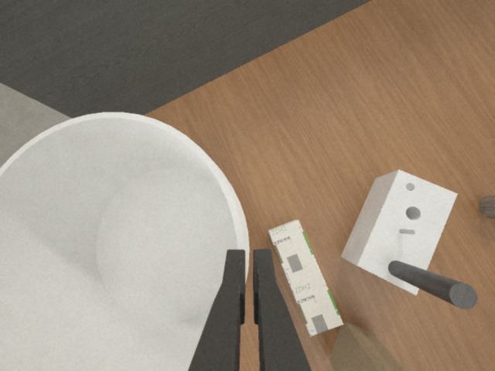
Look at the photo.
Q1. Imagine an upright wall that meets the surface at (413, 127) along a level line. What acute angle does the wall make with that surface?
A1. 90°

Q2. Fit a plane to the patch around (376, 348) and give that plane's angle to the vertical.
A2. 0°

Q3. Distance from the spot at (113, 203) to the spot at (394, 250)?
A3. 31.6cm

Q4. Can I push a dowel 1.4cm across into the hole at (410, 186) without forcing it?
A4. No

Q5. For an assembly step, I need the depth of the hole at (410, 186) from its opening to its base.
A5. 0.6cm

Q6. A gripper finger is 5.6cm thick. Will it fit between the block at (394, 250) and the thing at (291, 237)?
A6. No

